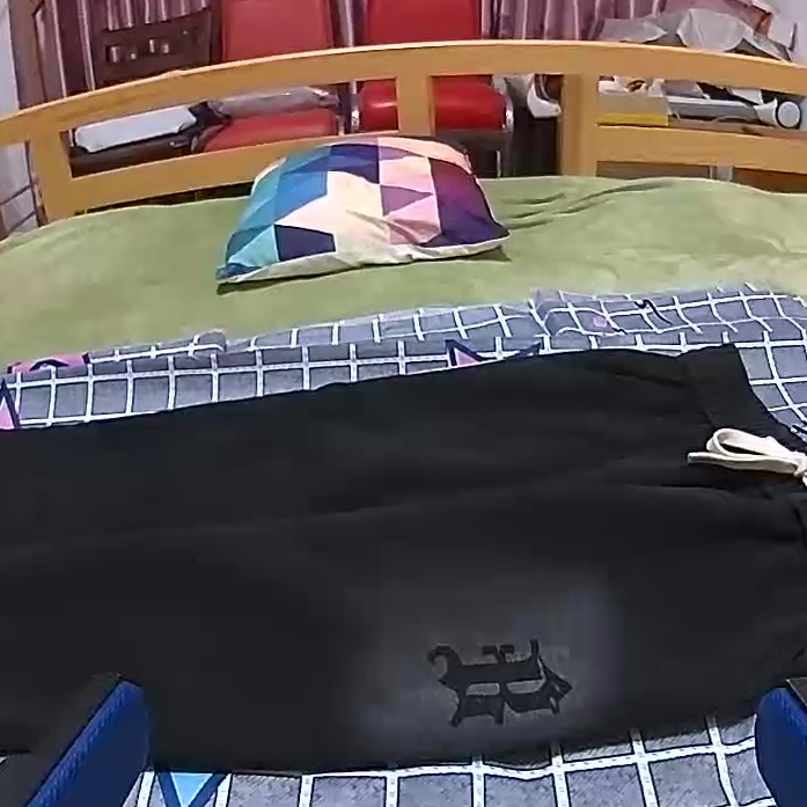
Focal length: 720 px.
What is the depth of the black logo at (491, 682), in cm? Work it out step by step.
Real span: about 6.4 cm
Endpoints: (444, 686), (566, 678)
Span in pixels = sqrt((566 - 444)^2 + (686 - 678)^2) = 122 px
Depth = focal length * real span / span in pixels = 720 * 6.4 / 122 = 37.8 cm
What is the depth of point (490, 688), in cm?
35.8
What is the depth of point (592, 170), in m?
1.135
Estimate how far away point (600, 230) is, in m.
0.940
